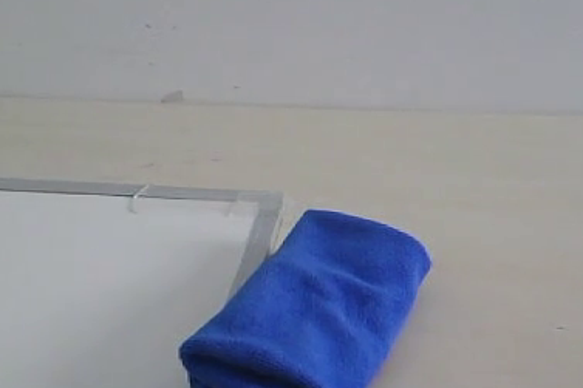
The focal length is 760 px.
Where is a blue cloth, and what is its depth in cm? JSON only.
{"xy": [282, 365], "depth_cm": 32.1}
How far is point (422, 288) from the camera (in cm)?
44.4
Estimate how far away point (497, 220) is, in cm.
51.0
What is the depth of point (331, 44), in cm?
64.1
